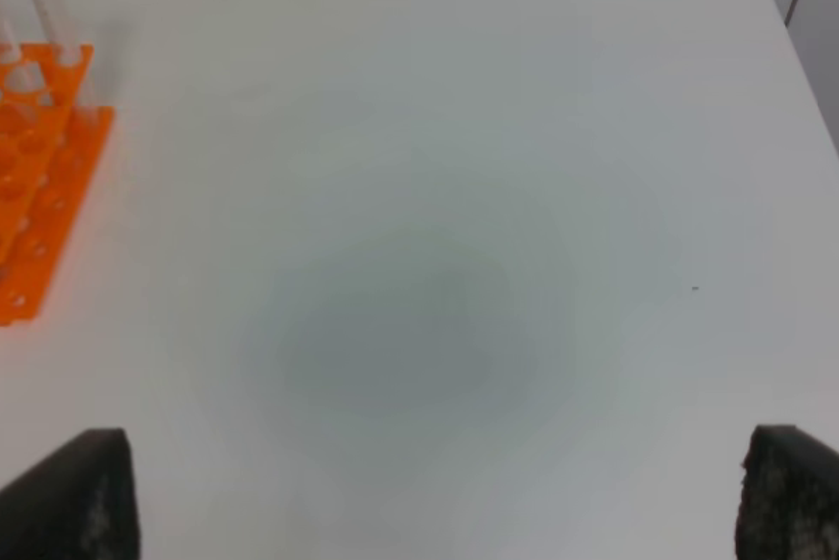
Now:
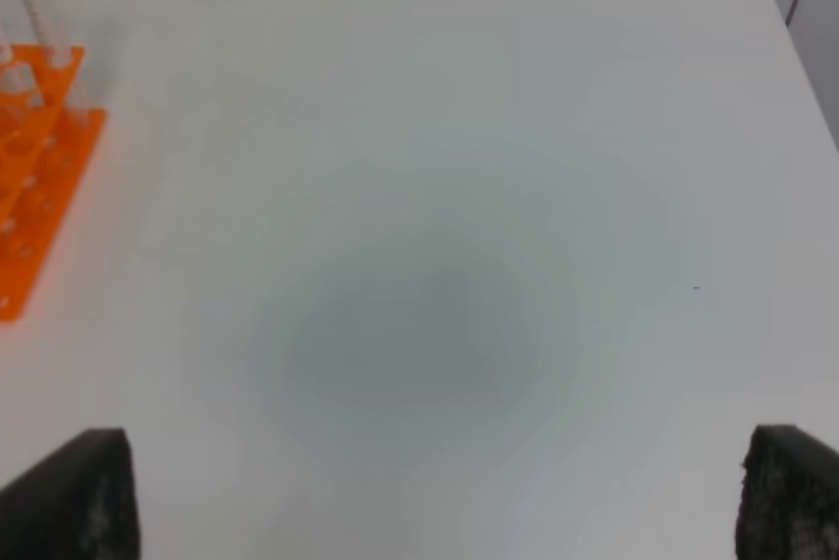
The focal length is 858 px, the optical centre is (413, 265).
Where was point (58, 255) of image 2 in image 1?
[70, 253]
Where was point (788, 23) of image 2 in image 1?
[787, 22]
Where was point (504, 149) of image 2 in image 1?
[508, 148]
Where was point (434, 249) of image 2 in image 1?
[440, 248]
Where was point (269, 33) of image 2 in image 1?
[274, 31]
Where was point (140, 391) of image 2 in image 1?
[153, 387]
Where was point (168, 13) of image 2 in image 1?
[174, 11]
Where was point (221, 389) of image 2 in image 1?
[232, 386]
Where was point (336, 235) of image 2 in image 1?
[344, 234]
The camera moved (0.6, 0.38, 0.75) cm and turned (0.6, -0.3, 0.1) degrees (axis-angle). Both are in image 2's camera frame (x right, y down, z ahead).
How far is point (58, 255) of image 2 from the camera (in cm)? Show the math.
Match in image 1: (70, 253)
Lens distortion: small
Corrected for the turn = (70, 253) rotated by (-0.6, 0.3, -0.1) degrees = (75, 263)
Shift in x = 75 - 58 = 17 px
Pixels from centre = 75 - 413 = -338 px
Depth = (focal length * move right - pixels from centre * move ahead) / shift = (858 * 0.6 - (-338) * 0.75) / 17 = (514.8 - (-253.5)) / 17 = 768.3 / 17 = 45.2 cm
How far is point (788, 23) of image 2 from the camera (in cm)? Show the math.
Match in image 1: (787, 22)
Lens distortion: small
Corrected for the turn = (787, 22) rotated by (-0.6, 0.3, -0.1) degrees = (791, 30)
Shift in y = 30 - 23 = 7 px, too small to triangulate
Depth: about 69.4 cm
